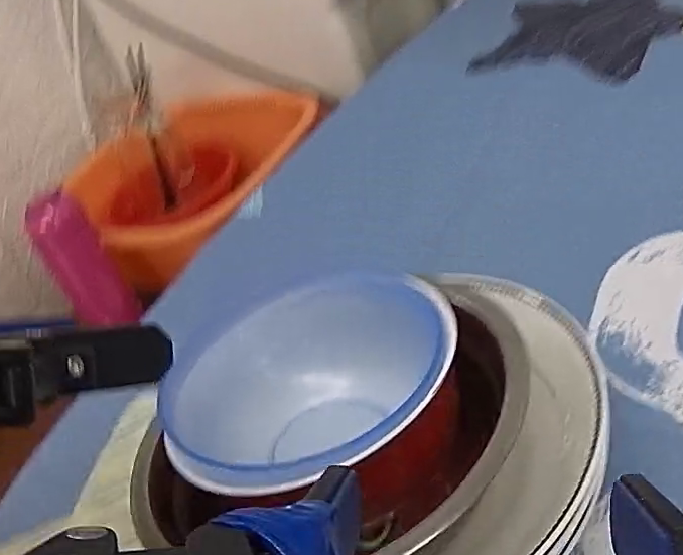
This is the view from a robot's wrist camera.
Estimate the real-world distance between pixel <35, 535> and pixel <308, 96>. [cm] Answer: About 61.5 cm.
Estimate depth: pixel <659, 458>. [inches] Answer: About 10.1 in.
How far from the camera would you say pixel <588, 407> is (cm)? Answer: About 23.1 cm.
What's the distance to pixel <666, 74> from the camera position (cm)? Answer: About 47.8 cm.
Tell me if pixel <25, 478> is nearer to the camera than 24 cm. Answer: No.
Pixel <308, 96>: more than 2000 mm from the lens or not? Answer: No.
